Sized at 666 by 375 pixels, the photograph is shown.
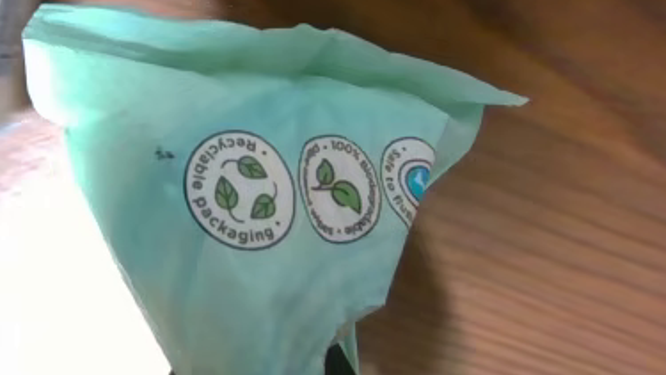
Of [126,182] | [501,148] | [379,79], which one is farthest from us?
[501,148]

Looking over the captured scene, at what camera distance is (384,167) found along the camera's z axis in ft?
0.314

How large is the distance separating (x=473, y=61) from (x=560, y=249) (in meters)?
0.049

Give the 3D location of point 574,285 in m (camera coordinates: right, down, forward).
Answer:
(0.055, 0.023, 0.143)

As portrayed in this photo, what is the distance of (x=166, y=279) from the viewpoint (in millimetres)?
78

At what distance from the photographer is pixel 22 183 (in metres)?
0.117

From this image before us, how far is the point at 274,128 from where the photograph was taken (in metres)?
0.089

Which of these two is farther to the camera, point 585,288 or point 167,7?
point 585,288

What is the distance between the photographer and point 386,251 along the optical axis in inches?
3.61

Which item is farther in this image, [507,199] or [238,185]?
[507,199]

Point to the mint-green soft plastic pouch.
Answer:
[267,223]

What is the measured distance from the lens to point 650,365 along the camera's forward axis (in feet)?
0.502

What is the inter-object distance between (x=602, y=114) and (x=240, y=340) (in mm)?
93

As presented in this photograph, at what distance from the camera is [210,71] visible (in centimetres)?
9.3

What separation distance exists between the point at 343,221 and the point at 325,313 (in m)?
0.014

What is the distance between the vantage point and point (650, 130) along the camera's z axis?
0.433ft

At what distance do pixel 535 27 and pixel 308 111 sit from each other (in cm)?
5.6

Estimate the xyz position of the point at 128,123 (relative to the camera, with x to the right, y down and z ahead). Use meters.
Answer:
(-0.032, -0.010, 0.086)
